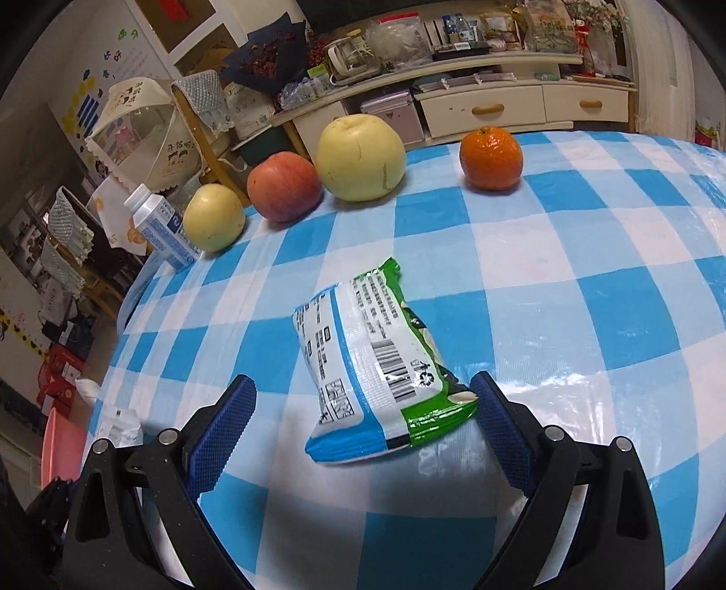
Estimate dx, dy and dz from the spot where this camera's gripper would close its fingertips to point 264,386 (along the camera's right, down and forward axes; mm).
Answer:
(-64, 17, 31)

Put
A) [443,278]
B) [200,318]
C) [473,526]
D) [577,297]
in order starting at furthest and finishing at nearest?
1. [200,318]
2. [443,278]
3. [577,297]
4. [473,526]

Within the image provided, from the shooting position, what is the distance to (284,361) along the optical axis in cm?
16.7

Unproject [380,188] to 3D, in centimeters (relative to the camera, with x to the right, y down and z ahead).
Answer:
(1.3, -9.3, 21.9)

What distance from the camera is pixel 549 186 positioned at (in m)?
0.17

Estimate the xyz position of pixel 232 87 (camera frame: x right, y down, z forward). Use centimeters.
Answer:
(-69.7, -111.4, 102.3)

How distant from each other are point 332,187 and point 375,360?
0.17 m

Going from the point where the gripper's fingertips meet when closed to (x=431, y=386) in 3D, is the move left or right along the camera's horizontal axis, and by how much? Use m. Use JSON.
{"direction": "right", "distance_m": 0.024}

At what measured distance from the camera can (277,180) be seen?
236mm

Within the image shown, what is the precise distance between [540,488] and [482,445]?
0.06 meters

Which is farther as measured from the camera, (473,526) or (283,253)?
(283,253)

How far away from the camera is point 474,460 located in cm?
9.6

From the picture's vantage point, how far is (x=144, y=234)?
10.89 inches

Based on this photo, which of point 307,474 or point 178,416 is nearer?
point 307,474

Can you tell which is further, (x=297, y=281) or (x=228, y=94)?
(x=228, y=94)

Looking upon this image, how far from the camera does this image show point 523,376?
0.11 meters

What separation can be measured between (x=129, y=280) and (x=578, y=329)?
1918mm

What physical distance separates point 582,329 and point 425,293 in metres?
0.09

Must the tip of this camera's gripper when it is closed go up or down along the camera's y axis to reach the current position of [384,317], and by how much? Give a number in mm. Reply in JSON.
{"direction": "up", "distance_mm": 29}

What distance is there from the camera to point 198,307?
0.25 meters

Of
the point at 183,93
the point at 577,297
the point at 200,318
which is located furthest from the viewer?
the point at 183,93

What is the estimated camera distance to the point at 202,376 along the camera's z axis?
0.19 metres

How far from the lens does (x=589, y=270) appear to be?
122mm

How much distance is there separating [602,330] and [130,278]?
1.93 m

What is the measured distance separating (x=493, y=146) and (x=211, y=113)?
1375 millimetres

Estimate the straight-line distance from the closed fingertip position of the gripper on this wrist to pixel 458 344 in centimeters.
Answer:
4.7

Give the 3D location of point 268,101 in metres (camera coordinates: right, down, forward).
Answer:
(-0.475, -0.981, 1.067)
